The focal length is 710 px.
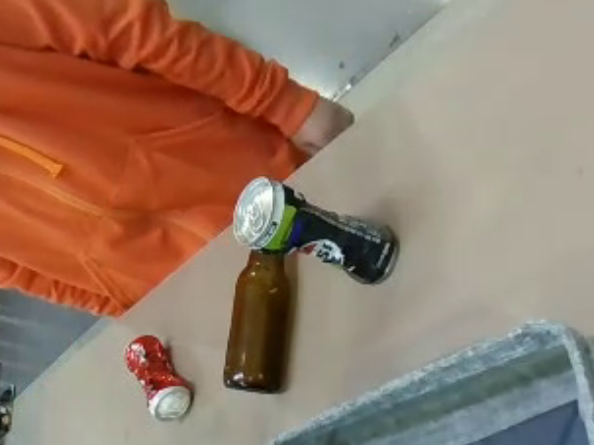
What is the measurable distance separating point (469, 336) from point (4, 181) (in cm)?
63.5

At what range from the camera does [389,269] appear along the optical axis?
0.588 meters

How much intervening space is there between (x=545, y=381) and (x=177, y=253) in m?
0.663

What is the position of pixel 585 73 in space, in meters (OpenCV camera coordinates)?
(0.211, -0.112, 0.479)

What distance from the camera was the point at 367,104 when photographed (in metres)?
2.195

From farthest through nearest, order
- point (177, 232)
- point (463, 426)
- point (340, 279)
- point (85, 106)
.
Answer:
point (177, 232) > point (85, 106) > point (340, 279) > point (463, 426)

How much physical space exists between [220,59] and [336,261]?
0.411 m

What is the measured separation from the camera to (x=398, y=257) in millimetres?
587

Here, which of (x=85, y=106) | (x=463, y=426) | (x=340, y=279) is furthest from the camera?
(x=85, y=106)

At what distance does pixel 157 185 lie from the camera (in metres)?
0.918

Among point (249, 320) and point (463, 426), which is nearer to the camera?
point (463, 426)

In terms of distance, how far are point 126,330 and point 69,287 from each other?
116 millimetres

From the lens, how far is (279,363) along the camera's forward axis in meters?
0.666

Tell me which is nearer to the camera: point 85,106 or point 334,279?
point 334,279

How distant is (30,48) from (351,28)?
68.77 inches

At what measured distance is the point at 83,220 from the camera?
0.918 metres

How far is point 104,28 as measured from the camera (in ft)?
2.646

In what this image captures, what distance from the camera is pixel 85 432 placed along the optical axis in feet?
3.364

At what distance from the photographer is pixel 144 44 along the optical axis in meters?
0.829

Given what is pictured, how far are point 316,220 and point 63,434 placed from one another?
76.1 centimetres

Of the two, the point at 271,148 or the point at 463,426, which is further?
the point at 271,148

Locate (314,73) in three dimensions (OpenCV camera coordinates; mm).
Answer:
(72, -538, 2512)

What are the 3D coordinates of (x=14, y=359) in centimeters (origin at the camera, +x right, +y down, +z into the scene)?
(-214.8, 102.3, 499.2)
